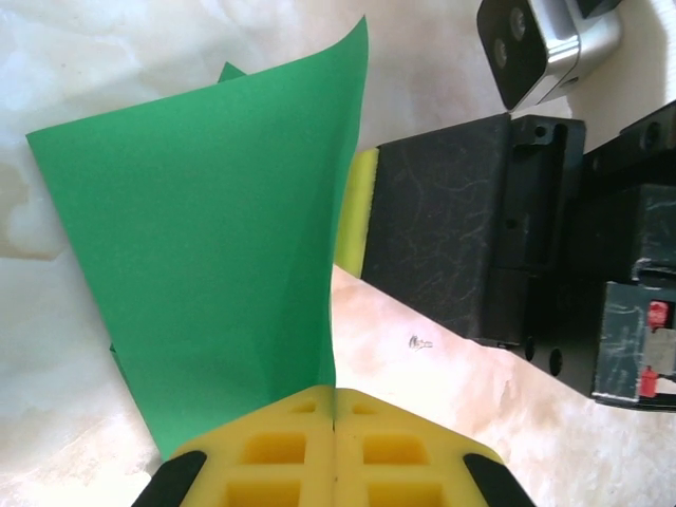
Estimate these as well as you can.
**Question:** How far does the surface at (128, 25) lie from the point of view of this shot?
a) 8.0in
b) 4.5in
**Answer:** b

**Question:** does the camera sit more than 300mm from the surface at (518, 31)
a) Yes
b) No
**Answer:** b

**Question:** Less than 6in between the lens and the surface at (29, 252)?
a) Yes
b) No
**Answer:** a

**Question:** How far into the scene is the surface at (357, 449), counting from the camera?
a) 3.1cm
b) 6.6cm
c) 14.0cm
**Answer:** b

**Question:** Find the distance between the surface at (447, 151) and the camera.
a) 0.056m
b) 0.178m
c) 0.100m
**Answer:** c

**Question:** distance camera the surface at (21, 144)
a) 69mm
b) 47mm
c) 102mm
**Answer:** c

